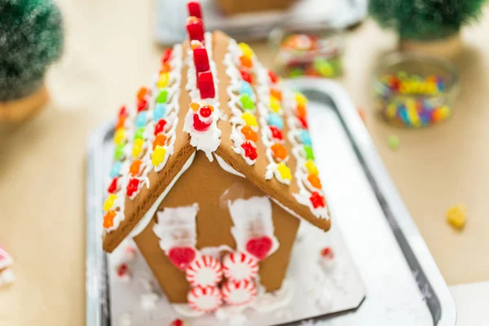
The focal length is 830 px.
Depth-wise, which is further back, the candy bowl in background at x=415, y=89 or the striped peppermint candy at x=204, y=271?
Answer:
the candy bowl in background
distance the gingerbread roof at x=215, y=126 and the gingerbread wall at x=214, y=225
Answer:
3.4 inches
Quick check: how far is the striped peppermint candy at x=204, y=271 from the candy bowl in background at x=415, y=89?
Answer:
13.4 inches
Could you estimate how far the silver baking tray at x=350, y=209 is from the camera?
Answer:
29.1 inches
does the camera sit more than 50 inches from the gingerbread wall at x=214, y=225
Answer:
no
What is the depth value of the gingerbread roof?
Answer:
22.1 inches
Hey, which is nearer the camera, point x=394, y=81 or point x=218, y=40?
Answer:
point x=218, y=40
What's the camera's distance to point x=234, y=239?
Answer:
24.6 inches
